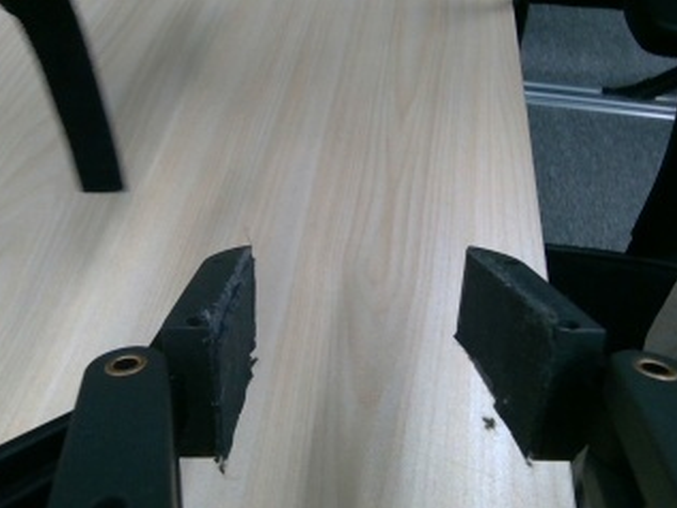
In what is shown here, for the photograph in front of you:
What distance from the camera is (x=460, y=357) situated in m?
0.180

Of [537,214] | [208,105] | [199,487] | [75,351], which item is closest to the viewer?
[199,487]

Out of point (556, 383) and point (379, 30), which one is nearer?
point (556, 383)

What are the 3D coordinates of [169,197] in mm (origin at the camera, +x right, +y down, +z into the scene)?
(-81, -27, 219)

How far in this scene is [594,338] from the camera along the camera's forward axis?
2.83 inches

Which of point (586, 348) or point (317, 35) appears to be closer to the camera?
point (586, 348)

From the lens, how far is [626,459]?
0.213 ft

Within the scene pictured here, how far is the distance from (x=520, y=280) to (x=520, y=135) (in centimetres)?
18.6

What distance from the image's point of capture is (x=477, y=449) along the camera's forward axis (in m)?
0.162

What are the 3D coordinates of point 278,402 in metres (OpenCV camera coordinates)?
(-0.022, 0.054, 0.168)

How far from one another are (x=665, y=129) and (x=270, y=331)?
139.3 centimetres

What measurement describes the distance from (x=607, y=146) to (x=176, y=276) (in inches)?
49.77

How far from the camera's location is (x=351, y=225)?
0.698 ft

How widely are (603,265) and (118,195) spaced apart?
0.327m

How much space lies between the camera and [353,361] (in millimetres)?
177

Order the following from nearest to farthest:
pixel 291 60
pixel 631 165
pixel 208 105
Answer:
pixel 208 105, pixel 291 60, pixel 631 165

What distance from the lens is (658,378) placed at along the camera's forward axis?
0.218ft

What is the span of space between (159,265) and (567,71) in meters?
1.454

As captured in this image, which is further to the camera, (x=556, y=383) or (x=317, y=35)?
(x=317, y=35)

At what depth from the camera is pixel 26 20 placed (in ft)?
0.511

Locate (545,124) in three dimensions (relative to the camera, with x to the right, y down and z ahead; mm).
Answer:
(535, -335, 1220)

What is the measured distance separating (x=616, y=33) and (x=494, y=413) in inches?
66.25

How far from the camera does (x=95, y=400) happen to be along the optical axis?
0.196ft
